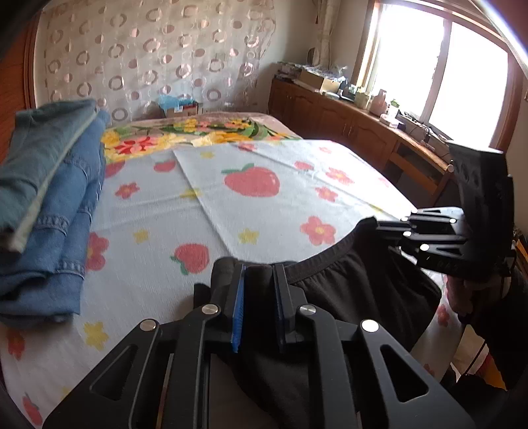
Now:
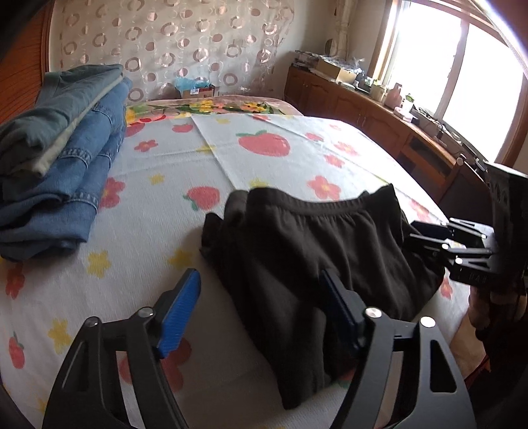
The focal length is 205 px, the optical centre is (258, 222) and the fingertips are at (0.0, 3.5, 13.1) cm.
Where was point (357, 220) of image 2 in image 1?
[347, 267]
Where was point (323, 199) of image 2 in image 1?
[317, 245]
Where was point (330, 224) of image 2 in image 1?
[319, 283]
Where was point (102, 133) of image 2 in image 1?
[77, 192]
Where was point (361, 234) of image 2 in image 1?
[354, 283]
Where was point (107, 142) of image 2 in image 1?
[84, 195]
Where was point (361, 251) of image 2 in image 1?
[359, 304]
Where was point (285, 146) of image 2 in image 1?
[274, 181]
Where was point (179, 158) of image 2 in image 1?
[162, 207]
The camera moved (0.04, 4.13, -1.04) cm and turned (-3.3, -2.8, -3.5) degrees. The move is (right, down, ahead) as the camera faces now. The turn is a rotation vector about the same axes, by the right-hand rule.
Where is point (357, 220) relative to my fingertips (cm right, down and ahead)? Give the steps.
In image 1: (347, 267)
Lens distortion: too large to triangulate
Estimated depth ≈ 15.7 cm
Right of the camera ≈ 8.2 cm
Down from the camera ≈ -0.1 cm
Offset = (right, down, depth) - fingertips = (8.2, -0.1, 15.7) - (0.0, 3.5, 13.1) = (8.2, -3.6, 2.6) cm
Between the fingers? no
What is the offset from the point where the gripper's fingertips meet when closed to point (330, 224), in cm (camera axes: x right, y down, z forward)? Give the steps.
In image 1: (319, 283)
Lens distortion: too large to triangulate
Estimated depth ≈ 14.6 cm
Right of the camera ≈ 5.3 cm
Down from the camera ≈ 0.1 cm
Offset = (right, down, depth) - fingertips = (5.3, 0.1, 14.6) - (0.0, 3.5, 13.1) = (5.3, -3.4, 1.5) cm
Between the fingers? no
